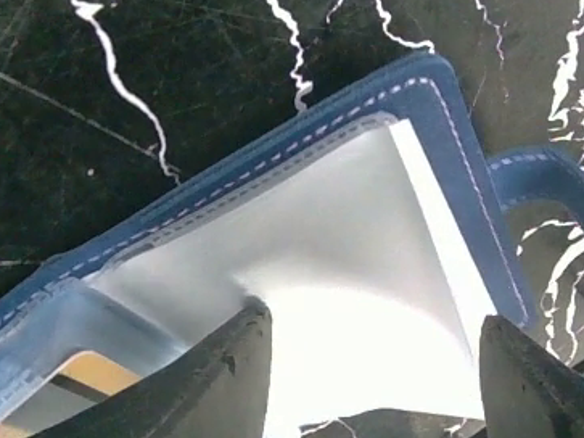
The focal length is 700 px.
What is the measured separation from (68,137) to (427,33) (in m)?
0.066

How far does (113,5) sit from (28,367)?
0.207 feet

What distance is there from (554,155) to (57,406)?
0.130 m

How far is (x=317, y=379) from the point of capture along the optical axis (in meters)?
0.174

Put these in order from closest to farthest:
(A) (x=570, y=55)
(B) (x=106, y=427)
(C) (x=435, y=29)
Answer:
(B) (x=106, y=427) < (C) (x=435, y=29) < (A) (x=570, y=55)

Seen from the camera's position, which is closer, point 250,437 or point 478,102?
point 250,437

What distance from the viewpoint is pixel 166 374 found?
108mm

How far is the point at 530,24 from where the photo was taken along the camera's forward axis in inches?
5.55

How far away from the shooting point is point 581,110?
0.169 meters

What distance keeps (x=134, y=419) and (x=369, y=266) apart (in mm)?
64

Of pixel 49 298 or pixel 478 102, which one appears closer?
pixel 49 298

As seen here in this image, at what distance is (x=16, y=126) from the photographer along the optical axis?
108 mm

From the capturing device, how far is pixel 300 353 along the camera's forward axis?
163 millimetres

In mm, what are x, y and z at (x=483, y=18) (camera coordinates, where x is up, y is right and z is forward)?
(39, 38, 134)

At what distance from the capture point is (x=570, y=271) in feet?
0.749

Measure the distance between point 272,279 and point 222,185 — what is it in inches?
0.95

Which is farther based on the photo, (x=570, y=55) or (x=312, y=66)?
(x=570, y=55)

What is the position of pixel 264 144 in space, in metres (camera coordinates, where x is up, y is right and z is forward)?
(0.013, -0.004, 0.126)

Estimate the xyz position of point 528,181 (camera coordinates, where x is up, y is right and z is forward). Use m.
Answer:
(0.010, 0.062, 0.176)

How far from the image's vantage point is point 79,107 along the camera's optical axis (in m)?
0.110

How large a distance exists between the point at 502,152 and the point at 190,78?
3.34 inches

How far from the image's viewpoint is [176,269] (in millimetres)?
133

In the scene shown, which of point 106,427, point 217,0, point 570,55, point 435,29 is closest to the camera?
point 106,427
